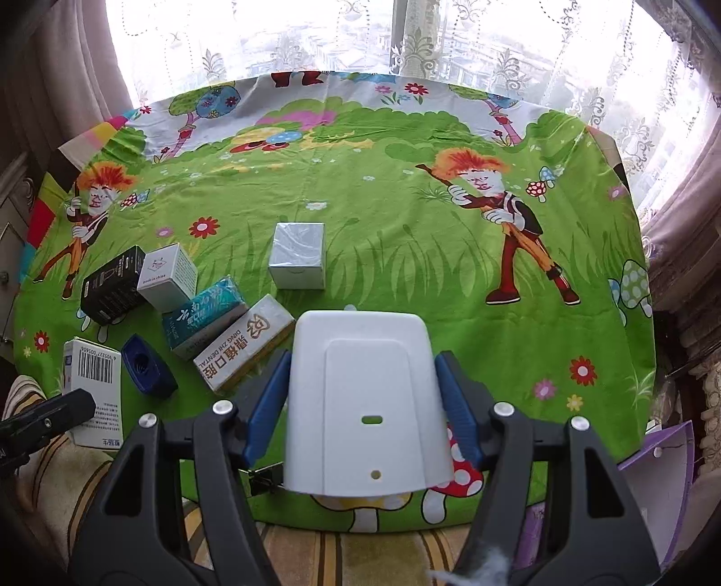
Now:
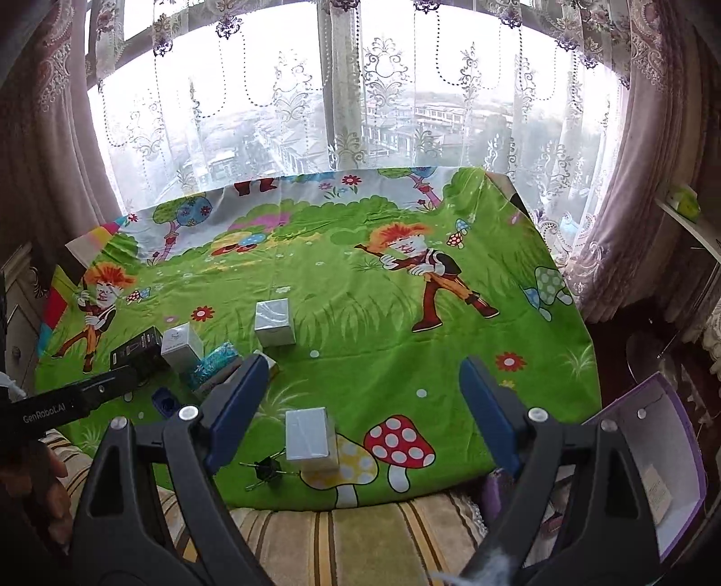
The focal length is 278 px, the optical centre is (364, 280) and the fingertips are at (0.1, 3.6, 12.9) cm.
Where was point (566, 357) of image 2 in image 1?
[632, 380]
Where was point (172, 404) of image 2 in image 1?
[146, 364]
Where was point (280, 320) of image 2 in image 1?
[308, 257]
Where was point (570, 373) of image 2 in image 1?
[632, 401]
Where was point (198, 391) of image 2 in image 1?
[180, 348]
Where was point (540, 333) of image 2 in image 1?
[616, 342]
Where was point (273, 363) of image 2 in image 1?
[290, 320]
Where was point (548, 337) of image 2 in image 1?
[623, 350]
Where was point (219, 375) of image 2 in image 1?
[210, 329]
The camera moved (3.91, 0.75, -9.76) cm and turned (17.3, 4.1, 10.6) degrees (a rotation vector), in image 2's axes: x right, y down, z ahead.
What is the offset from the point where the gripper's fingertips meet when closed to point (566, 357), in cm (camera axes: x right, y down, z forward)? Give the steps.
Same point in image 1: (632, 380)
Lens distortion: too large to triangulate
Estimated depth ~ 24.7 cm
Right of the camera ~ 23.0 cm
Down from the camera ~ 8.8 cm
From the fingertips = (right, down, depth) - fingertips = (23.0, 8.8, 24.7) - (0.1, 3.6, 12.9) = (22.9, 5.2, 11.8) cm
Would closing now pinch that exact spot? no
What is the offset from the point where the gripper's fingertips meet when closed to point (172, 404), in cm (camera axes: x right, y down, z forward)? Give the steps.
Same point in image 1: (146, 364)
Lens distortion: large, but it mostly cancels out here
Corrected for the turn = (146, 364) rotated by (-17.3, -4.1, -10.6) degrees = (98, 533)
Disparity in y = 533 - 404 = 129 px
Pixels from centre = 533 - 280 = 253 px
Depth = (focal length * move down - pixels from centre * move ahead) / disparity = (278 * 0.75 - 253 * (-9.76)) / 129 = (208.5 - (-2469.28)) / 129 = 2677.78 / 129 = 20.8 cm
Right of the camera ~ -19.3 cm
Down from the camera ~ 12.5 cm
From the fingertips = (right, down, depth) - fingertips = (-19.3, 12.5, 20.8) - (0.1, 3.6, 12.9) = (-19.4, 8.9, 7.9) cm
Would closing now pinch that exact spot? no
